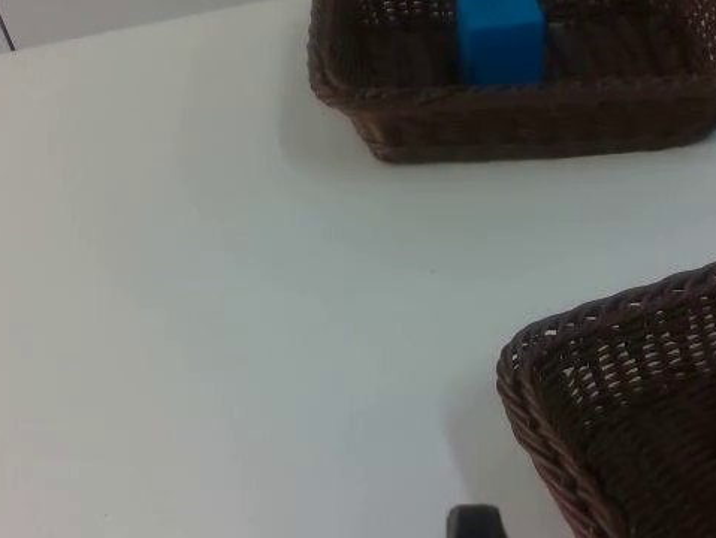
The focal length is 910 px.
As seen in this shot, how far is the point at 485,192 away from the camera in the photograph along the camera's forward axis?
0.587 meters

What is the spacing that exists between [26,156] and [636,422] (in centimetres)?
44.3

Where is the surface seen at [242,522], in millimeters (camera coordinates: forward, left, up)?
(440, 55, -122)

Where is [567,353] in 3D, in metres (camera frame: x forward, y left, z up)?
(0.432, -0.100, -0.040)

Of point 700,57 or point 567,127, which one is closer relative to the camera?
point 567,127

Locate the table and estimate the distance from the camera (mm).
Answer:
(183, 359), 512 mm

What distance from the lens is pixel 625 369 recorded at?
448mm

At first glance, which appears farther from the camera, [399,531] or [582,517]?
[399,531]

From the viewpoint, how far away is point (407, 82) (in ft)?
2.127

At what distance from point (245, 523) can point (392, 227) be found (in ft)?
0.697

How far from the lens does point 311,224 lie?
579 millimetres

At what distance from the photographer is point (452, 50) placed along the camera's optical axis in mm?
672

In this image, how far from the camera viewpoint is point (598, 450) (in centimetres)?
43.9

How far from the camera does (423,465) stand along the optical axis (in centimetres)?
45.2

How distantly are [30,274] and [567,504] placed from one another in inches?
14.12

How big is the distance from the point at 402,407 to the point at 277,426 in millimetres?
66

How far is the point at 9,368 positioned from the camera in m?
0.518

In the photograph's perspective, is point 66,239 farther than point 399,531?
Yes
